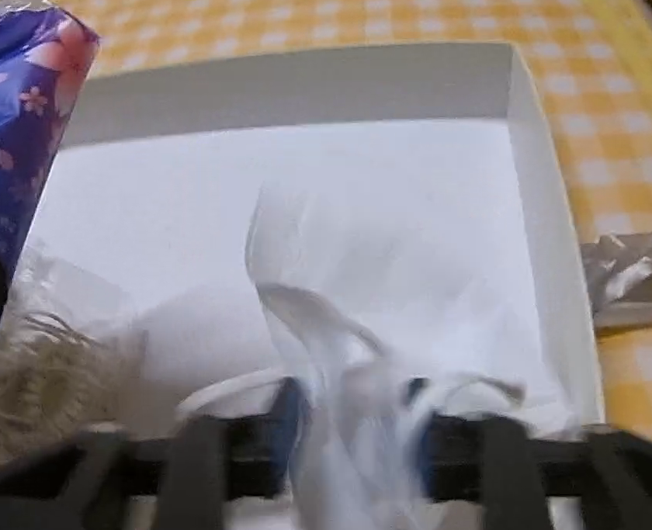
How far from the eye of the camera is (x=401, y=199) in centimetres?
29.2

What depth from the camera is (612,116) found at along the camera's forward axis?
0.316 m

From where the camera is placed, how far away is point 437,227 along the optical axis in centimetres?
27.7

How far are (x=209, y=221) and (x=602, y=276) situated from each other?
7.81 inches

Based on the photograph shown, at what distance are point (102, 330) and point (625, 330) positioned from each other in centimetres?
23.1

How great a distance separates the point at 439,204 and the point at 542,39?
0.183m

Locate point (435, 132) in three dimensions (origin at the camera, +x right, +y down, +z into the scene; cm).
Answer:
(6.2, -7.6, 32.0)

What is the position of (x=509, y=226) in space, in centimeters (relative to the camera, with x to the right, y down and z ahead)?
(8.9, -1.9, 27.2)

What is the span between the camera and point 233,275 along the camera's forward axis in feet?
0.905

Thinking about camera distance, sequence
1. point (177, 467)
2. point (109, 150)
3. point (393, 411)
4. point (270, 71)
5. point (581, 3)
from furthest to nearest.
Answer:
point (581, 3) > point (109, 150) > point (270, 71) > point (393, 411) > point (177, 467)

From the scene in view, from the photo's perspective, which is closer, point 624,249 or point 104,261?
point 624,249

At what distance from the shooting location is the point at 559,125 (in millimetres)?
318

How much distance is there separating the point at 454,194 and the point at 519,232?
0.134 feet

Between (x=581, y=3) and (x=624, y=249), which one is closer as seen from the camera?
(x=624, y=249)

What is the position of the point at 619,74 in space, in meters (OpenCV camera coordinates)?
(0.197, -0.128, 0.339)

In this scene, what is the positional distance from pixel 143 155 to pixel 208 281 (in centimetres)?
11.9

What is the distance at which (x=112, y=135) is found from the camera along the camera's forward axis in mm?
360

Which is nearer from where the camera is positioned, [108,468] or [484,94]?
[108,468]

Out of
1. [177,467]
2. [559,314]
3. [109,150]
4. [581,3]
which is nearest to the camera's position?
[177,467]

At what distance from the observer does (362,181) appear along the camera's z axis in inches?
11.93

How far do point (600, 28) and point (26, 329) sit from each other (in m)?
0.421

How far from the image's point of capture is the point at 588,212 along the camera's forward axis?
0.278 meters

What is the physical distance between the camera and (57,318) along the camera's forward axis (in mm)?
234
